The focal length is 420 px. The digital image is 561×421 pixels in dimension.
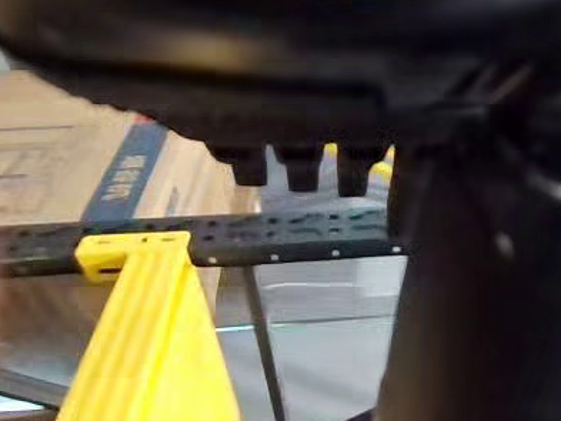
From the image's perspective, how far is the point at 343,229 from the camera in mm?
427

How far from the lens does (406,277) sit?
6.0 centimetres

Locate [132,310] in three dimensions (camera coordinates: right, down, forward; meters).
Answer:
(-0.117, 0.081, 0.349)

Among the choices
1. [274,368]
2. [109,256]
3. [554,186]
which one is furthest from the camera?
[274,368]

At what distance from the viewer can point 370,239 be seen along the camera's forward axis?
0.42 m

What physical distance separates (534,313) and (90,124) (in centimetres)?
92.1

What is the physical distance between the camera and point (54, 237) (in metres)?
0.44

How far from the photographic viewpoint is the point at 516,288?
1.63 inches

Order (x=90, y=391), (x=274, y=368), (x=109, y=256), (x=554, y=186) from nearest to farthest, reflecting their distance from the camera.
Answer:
(x=554, y=186) < (x=90, y=391) < (x=109, y=256) < (x=274, y=368)

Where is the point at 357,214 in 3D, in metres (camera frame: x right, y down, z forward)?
(0.080, 0.005, 0.435)

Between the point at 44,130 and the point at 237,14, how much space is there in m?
0.93

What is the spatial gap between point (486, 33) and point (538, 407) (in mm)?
38

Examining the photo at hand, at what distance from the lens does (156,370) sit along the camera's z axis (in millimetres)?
312

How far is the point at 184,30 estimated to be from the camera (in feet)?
0.15

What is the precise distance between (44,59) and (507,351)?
0.194ft

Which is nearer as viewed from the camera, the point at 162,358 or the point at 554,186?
the point at 554,186

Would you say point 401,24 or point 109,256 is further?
point 109,256

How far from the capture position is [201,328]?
0.45 m

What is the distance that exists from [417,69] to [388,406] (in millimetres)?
49

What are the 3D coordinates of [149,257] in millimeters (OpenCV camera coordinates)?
(-119, 45, 403)

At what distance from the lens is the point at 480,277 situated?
45mm

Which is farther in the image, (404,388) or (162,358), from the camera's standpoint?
(162,358)
